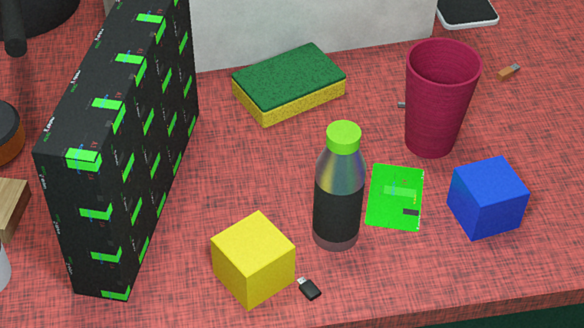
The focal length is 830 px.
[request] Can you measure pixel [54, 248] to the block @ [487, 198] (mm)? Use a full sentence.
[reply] In the real scene, pixel [54, 248] and the block @ [487, 198] are separated by 417 mm, point to point.
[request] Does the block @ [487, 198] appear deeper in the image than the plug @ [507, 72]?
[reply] no
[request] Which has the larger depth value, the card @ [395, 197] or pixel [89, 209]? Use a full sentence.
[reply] Looking at the card @ [395, 197] and pixel [89, 209], the one further back is the card @ [395, 197].
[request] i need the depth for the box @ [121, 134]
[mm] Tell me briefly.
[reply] The box @ [121, 134] sits 676 mm from the camera.
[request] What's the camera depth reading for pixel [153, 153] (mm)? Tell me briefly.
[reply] The distance between the lens and pixel [153, 153] is 774 mm.
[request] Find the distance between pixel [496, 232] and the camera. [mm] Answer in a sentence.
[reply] The distance from the camera to pixel [496, 232] comes out to 818 mm.
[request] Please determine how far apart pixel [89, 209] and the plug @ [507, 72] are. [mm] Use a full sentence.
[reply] Taking depth into account, pixel [89, 209] and the plug @ [507, 72] are 538 mm apart.
